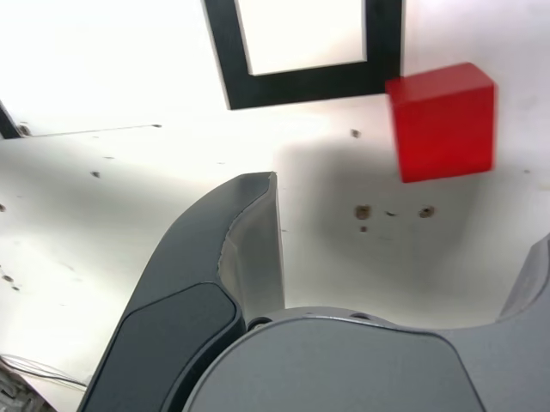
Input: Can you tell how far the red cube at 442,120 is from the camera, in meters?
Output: Somewhere near 0.145 meters.
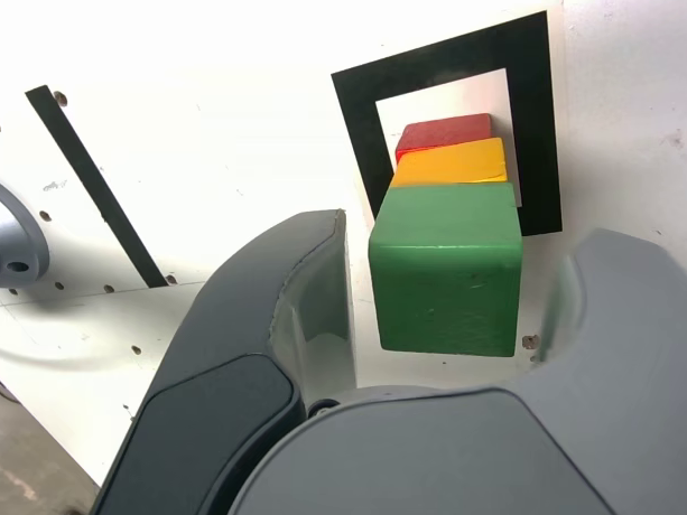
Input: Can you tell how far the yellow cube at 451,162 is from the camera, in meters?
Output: Somewhere near 0.162 meters.
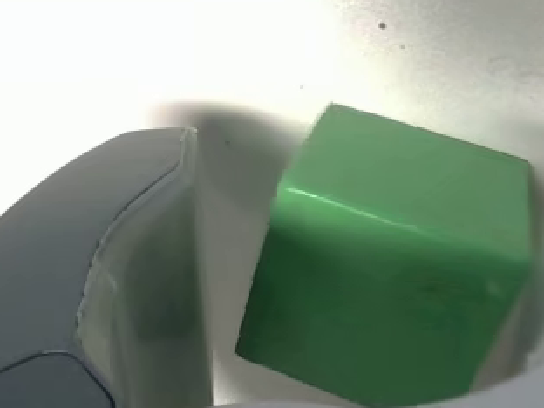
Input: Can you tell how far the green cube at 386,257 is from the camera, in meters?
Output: Somewhere near 0.112 meters.
